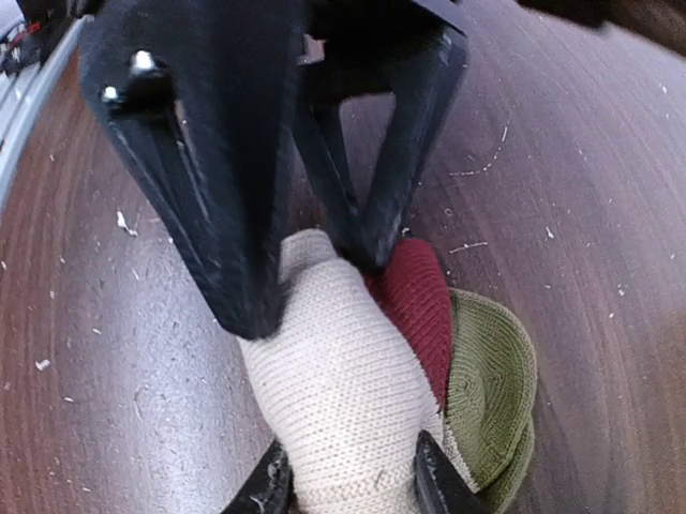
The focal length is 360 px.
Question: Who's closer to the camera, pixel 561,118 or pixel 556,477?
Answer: pixel 556,477

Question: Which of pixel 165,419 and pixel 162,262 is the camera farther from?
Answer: pixel 162,262

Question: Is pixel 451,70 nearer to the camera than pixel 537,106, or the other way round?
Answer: pixel 451,70

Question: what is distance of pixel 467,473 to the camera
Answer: 3.7 inches

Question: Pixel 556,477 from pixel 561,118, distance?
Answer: 7.6 inches

